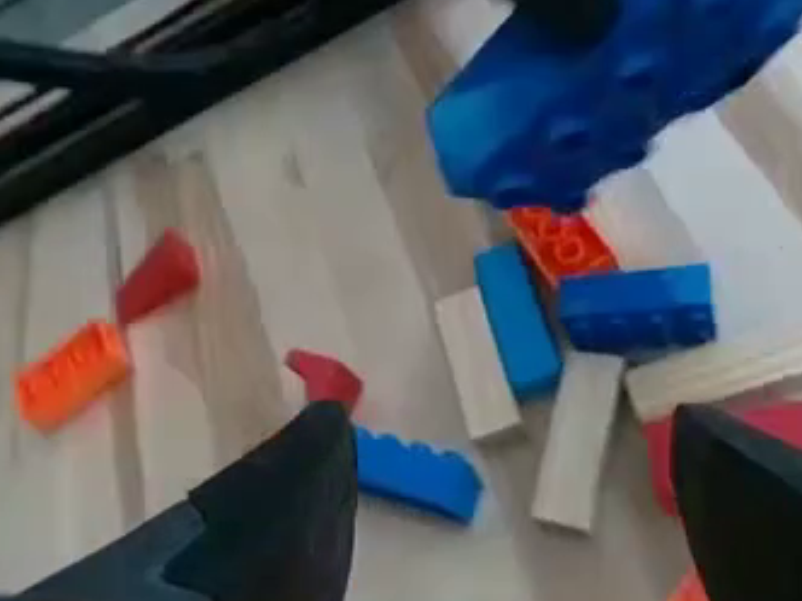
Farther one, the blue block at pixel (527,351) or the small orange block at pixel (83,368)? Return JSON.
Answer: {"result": "small orange block"}
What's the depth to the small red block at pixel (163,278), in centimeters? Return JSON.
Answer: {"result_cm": 47.8}
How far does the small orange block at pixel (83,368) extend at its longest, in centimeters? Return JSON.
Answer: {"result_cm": 7.1}
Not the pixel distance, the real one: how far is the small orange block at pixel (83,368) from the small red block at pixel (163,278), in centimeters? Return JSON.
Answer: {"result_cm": 6.9}
